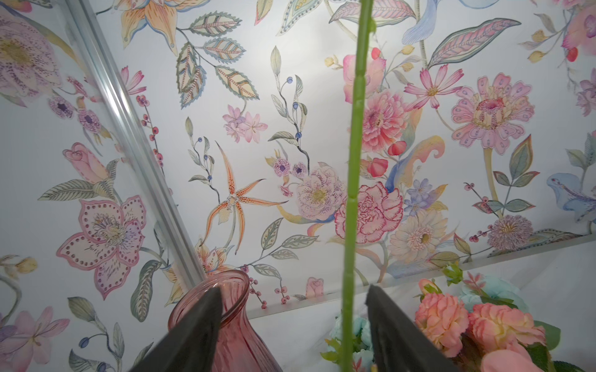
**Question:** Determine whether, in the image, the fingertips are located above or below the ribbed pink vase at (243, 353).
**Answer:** above

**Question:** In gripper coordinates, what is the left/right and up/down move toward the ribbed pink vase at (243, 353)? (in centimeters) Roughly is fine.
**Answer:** left: 6 centimeters; down: 20 centimeters

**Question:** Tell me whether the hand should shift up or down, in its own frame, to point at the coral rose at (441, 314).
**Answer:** down

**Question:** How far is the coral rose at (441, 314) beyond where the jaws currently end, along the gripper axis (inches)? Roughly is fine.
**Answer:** approx. 4 inches

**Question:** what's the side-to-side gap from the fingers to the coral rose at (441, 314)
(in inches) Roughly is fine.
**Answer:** right: 7 inches

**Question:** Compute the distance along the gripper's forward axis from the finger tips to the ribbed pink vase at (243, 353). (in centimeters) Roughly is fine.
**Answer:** approx. 8 centimeters

